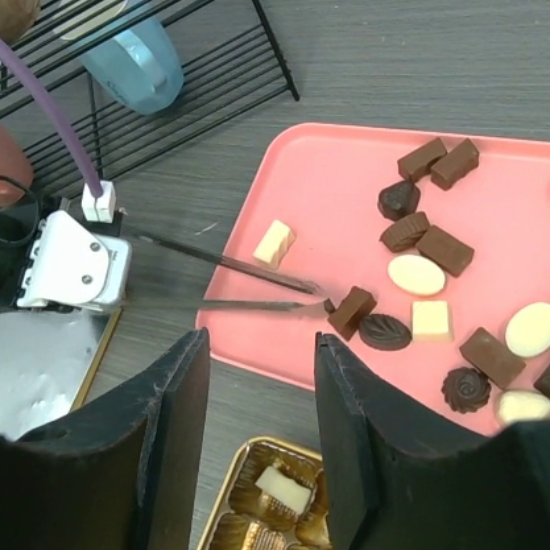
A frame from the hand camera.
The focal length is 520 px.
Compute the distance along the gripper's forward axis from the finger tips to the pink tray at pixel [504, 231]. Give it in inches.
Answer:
7.1
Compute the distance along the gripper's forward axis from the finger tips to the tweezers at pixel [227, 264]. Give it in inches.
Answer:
7.7
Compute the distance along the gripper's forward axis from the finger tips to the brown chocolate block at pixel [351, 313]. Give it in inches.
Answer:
5.2
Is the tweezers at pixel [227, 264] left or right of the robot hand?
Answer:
left
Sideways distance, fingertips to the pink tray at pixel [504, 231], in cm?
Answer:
16.8 right
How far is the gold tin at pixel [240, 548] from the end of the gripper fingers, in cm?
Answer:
22.3
